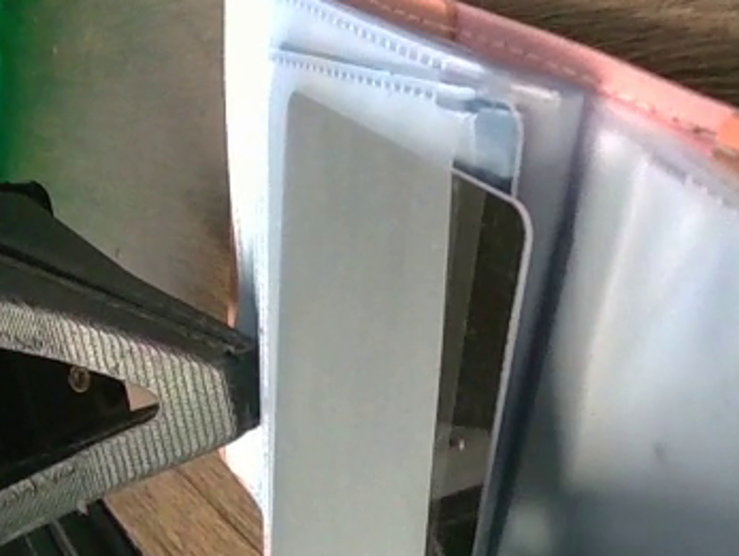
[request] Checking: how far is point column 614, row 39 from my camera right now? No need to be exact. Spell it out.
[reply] Nine centimetres
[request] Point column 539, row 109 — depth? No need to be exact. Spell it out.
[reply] Eight centimetres
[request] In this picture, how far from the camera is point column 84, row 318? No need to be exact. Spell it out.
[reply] Fourteen centimetres
